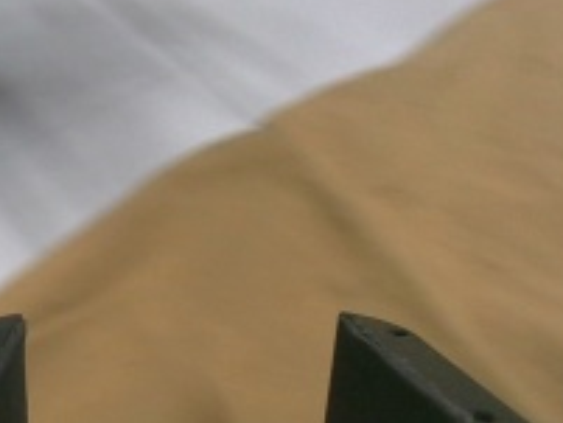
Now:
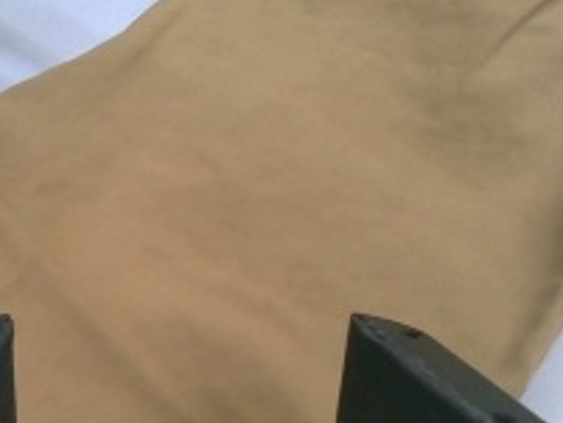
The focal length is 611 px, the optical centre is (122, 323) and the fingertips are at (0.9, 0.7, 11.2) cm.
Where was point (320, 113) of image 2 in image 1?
out of view
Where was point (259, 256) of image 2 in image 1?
out of view
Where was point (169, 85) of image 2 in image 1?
[486, 99]
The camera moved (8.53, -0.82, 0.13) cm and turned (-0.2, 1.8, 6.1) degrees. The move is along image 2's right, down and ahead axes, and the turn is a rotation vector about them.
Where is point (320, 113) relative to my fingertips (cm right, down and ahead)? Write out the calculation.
Same point in image 1: out of view, so can't triangulate
Depth ~ 18.0 cm
Right of the camera = (x - centre x) * depth / focal length = (320 - 122) * 18.0 / 611 = 5.8 cm
Down from the camera = (y - centre y) * depth / focal length = (113 - 323) * 18.0 / 611 = -6.2 cm
Offset = (right, down, depth) - fingertips = (5.8, -6.2, 18.0) - (0.9, 0.7, 11.2) = (4.9, -6.9, 6.8) cm
Would the fingertips close on that exact spot? no
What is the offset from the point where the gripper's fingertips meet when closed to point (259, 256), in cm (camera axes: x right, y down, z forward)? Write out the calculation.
Same point in image 1: out of view, so can't triangulate
Depth ~ 16.3 cm
Right of the camera = (x - centre x) * depth / focal length = (259 - 122) * 16.3 / 611 = 3.7 cm
Down from the camera = (y - centre y) * depth / focal length = (256 - 323) * 16.3 / 611 = -1.8 cm
Offset = (right, down, depth) - fingertips = (3.7, -1.8, 16.3) - (0.9, 0.7, 11.2) = (2.8, -2.5, 5.1) cm
Would the fingertips close on that exact spot? no
